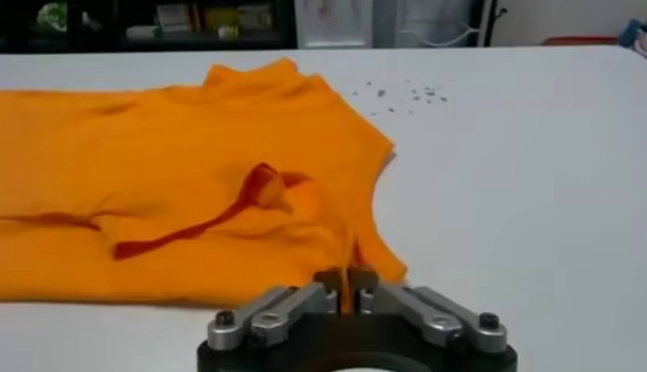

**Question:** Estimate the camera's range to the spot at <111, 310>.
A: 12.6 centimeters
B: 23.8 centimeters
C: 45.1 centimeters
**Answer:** B

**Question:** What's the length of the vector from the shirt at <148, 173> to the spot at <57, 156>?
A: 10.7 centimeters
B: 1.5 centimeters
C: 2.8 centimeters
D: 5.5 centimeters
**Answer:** A

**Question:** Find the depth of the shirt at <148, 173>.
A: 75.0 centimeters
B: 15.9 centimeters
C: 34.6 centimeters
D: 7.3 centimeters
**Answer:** C

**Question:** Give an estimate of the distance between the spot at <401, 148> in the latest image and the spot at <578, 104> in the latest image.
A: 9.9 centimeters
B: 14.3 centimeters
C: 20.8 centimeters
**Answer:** C

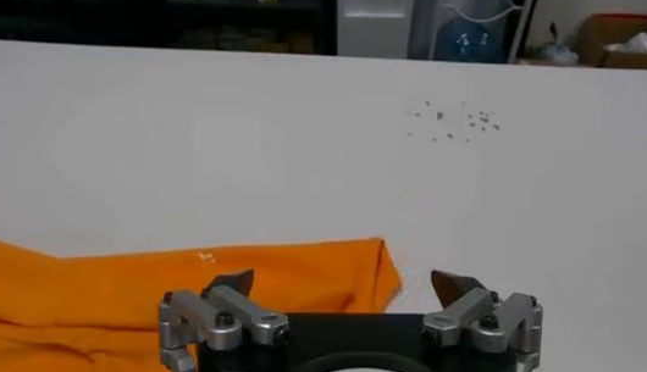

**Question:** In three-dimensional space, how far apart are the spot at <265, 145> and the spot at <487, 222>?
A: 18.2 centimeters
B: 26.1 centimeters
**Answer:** B

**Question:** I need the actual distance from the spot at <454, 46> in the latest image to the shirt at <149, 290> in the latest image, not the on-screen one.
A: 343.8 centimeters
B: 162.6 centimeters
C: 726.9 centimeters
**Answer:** B

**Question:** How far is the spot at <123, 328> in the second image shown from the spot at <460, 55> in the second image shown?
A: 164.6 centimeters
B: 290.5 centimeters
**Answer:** A

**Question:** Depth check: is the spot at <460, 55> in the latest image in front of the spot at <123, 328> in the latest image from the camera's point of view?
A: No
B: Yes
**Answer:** A

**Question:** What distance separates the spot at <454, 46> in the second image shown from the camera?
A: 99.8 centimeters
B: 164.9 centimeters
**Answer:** B

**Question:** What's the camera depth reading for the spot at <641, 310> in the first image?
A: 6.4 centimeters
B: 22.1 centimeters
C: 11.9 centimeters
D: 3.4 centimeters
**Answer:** B

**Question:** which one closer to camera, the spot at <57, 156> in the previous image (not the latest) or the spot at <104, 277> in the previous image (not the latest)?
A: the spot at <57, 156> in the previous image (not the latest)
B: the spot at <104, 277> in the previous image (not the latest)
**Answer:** B

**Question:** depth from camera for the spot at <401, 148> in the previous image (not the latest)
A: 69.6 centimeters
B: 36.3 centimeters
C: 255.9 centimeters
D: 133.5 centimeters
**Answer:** B

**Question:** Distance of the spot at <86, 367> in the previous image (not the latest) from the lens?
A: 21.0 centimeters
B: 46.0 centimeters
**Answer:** A

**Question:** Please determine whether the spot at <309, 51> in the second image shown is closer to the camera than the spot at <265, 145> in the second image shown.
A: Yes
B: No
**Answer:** B

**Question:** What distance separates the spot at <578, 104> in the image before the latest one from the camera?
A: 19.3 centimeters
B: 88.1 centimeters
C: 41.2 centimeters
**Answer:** C

